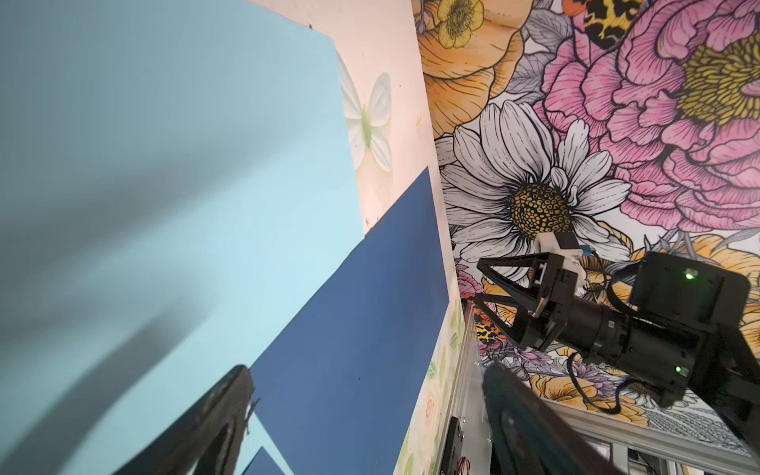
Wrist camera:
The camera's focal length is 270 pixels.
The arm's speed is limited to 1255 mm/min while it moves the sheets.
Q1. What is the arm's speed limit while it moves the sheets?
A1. 1255 mm/min

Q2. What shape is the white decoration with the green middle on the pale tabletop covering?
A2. A butterfly shape

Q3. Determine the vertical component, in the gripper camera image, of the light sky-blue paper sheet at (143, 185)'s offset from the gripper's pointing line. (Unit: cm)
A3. 5.9 cm up.

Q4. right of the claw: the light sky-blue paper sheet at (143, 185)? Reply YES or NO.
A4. NO.

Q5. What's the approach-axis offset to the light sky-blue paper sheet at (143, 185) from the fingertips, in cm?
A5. Approximately 2.7 cm.

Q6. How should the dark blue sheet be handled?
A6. Gently by an edge, without creasing it

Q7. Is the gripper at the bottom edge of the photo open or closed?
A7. The gripper is open, with its two dark fingers apart.

